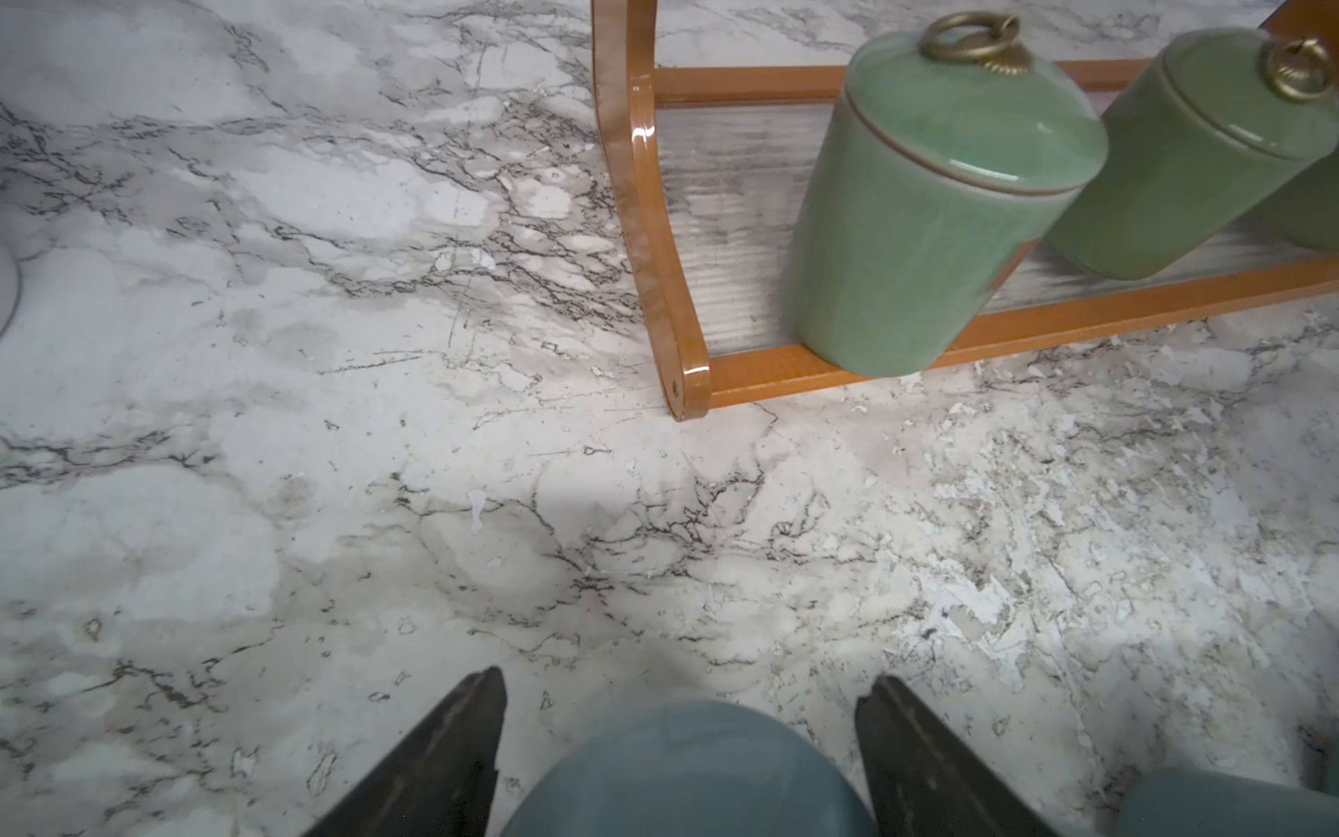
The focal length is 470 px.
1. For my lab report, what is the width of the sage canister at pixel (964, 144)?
Approx. 0.071 m
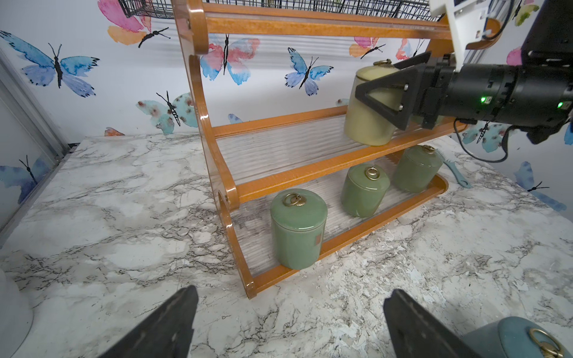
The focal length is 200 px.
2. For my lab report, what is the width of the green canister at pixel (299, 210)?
Approx. 0.070 m
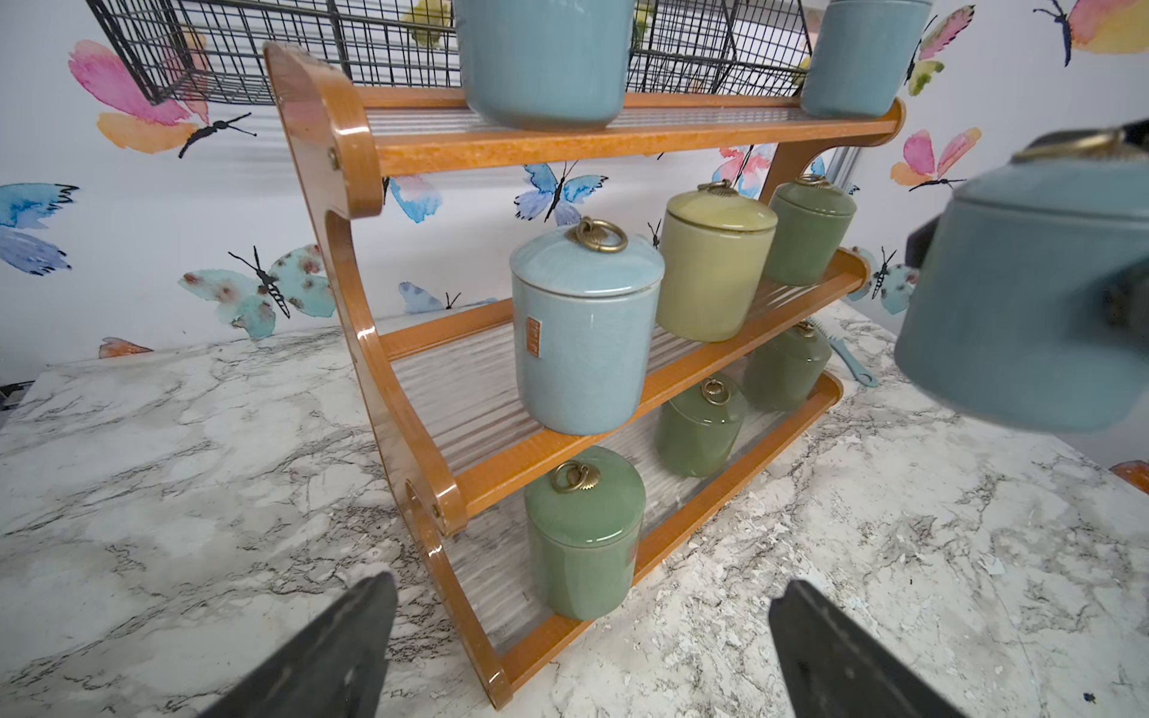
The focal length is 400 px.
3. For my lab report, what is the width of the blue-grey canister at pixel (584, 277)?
Approx. 0.071 m
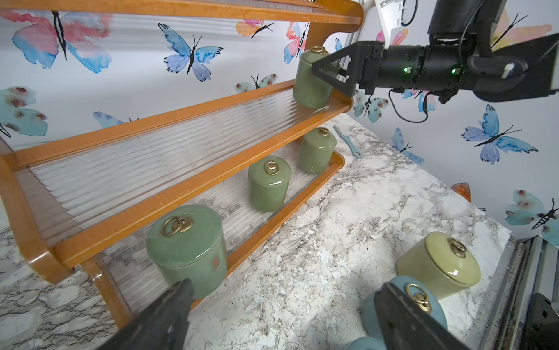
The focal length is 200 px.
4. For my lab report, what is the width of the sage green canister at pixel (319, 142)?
Approx. 0.071 m
